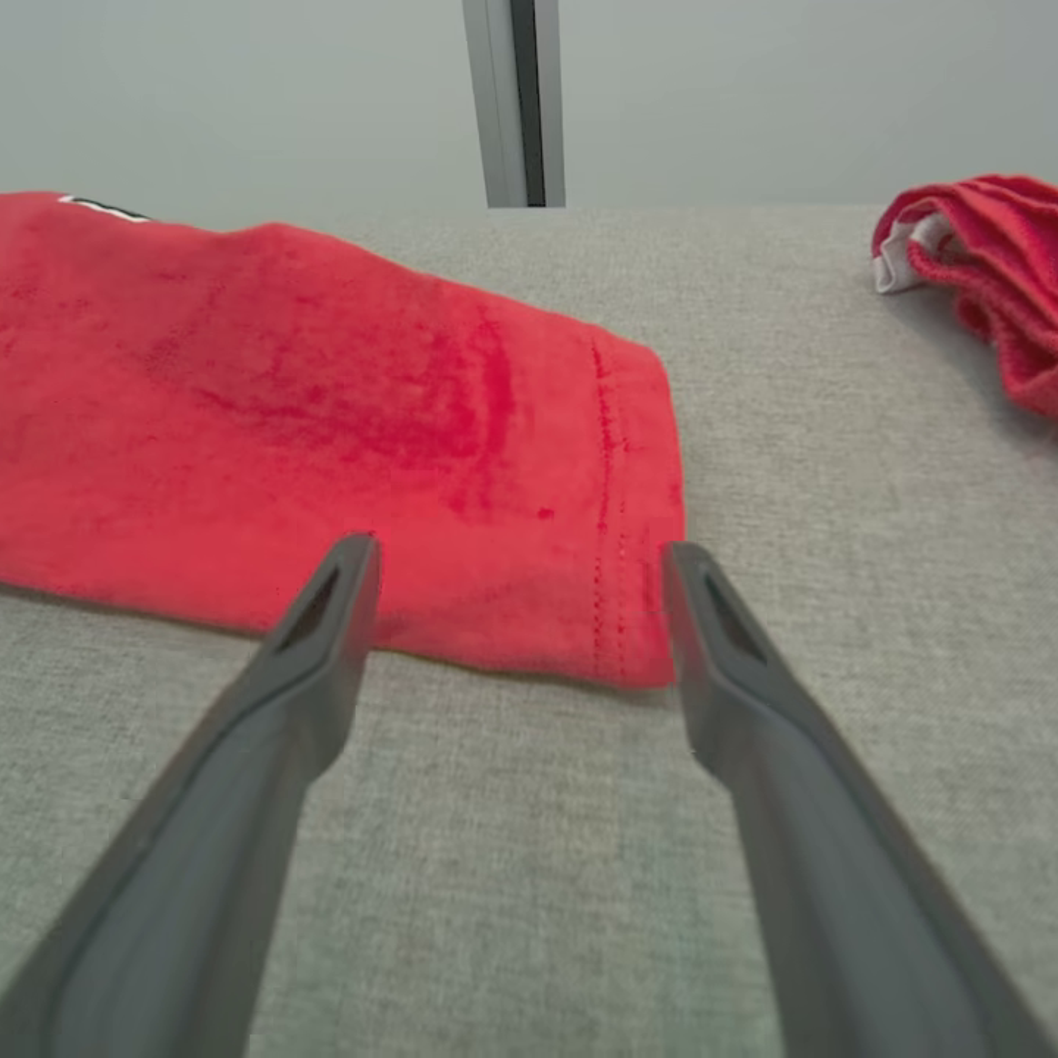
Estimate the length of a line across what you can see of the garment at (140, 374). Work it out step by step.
Actual size ~ 9.2 cm
Endpoints: (121, 606), (153, 222)
Size in the image = sqrt((153 - 121)**2 + (606 - 222)**2) = 385 px
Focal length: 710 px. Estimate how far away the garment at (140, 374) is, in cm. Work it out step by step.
Depth = focal length * actual size / size in the image = 710 * 9.2 / 385 = 17.0 cm
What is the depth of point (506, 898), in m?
0.115
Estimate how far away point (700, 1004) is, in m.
0.103
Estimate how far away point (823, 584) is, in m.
0.152
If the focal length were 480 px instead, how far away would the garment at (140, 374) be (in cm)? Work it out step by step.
Depth = focal length * actual size / size in the image = 480 * 9.2 / 385 = 11.5 cm
